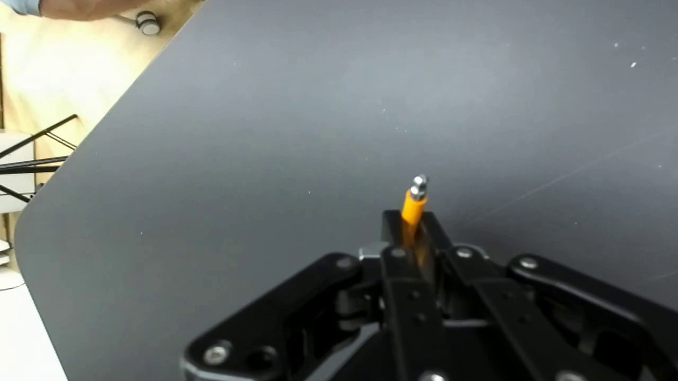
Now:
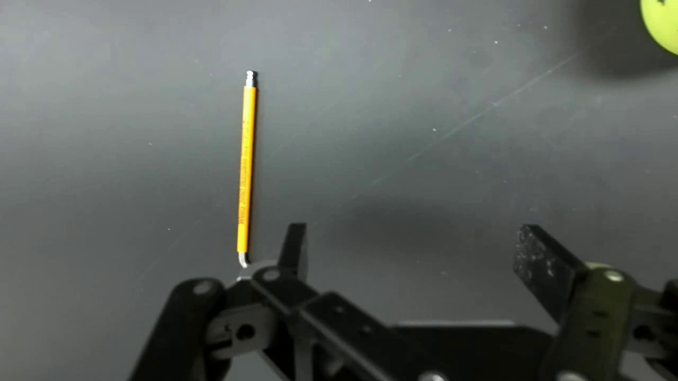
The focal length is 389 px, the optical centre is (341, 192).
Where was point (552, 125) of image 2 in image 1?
out of view
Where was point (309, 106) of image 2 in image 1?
[513, 182]
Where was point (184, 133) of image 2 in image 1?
[350, 186]
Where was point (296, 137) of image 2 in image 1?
[487, 216]
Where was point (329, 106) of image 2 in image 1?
[543, 186]
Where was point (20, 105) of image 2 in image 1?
[193, 130]
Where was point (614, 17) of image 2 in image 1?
out of view
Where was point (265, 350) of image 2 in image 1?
on the gripper
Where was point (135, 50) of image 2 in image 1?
[320, 91]
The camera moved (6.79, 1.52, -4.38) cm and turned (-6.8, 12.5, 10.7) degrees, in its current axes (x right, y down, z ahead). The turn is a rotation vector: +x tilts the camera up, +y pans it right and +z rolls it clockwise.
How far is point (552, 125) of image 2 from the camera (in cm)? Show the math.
Match in image 1: out of view, so can't triangulate
Estimated depth ≈ 26.2 cm
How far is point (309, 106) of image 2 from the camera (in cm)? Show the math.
Match in image 1: (513, 182)
Lens distortion: small
Corrected for the turn = (513, 182) rotated by (6.8, -12.5, -10.7) degrees = (412, 115)
Shift in x = 412 − 309 = 103 px
Pixels from centre = 412 − 341 = 71 px
Depth = (focal length × move right − pixels from centre × move ahead) / shift = (389 × 6.79 − 71 × (-4.38)) / 103 = (2641.31 − (-310.98)) / 103 = 2952.29 / 103 = 28.7 cm
